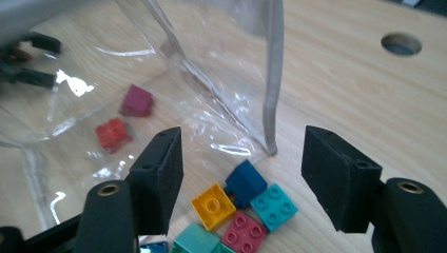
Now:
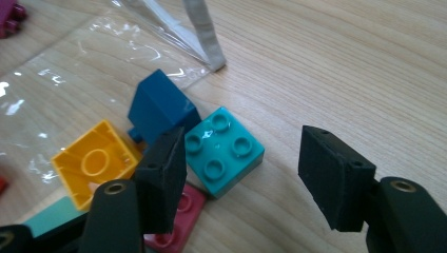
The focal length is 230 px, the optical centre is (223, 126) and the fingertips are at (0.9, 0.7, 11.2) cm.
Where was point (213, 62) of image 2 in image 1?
[270, 150]
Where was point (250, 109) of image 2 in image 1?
[290, 181]
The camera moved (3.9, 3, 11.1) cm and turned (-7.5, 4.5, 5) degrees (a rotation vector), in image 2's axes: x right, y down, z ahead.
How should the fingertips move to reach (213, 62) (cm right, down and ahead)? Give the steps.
Match in image 1: (270, 150)
Lens distortion: small
With the camera's turn undone = (270, 150) rotated by (7.5, -4.5, -5) degrees = (252, 116)
Shift in y = 116 - 62 = 54 px
Pixels from centre = 116 - 126 = -10 px
Depth = (focal length × move down - pixels from centre × move ahead) / shift = (230 × 3 - (-10) × 11.1) / 54 = (690 - (-111)) / 54 = 801 / 54 = 14.8 cm
Right of the camera = (x - centre x) × depth / focal length = (213 - 223) × 14.8 / 230 = -0.6 cm
Down from the camera = (y - centre y) × depth / focal length = (62 - 126) × 14.8 / 230 = -4.1 cm
Offset = (right, down, depth) - fingertips = (-0.6, -4.1, 14.8) - (0.9, 0.7, 11.2) = (-1.5, -4.8, 3.6) cm
Between the fingers? no
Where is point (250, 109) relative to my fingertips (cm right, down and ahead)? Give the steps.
Match in image 1: (290, 181)
Lens distortion: small
With the camera's turn undone = (290, 181) rotated by (7.5, -4.5, -5) degrees = (273, 144)
Shift in y = 144 - 109 = 35 px
Pixels from centre = 144 - 126 = 18 px
Depth = (focal length × move down - pixels from centre × move ahead) / shift = (230 × 3 - 18 × 11.1) / 35 = (690 - 199.8) / 35 = 490.2 / 35 = 14.0 cm
Right of the camera = (x - centre x) × depth / focal length = (250 - 223) × 14.0 / 230 = 1.6 cm
Down from the camera = (y - centre y) × depth / focal length = (109 - 126) × 14.0 / 230 = -1.0 cm
Offset = (right, down, depth) - fingertips = (1.6, -1.0, 14.0) - (0.9, 0.7, 11.2) = (0.7, -1.7, 2.8) cm
Between the fingers? no
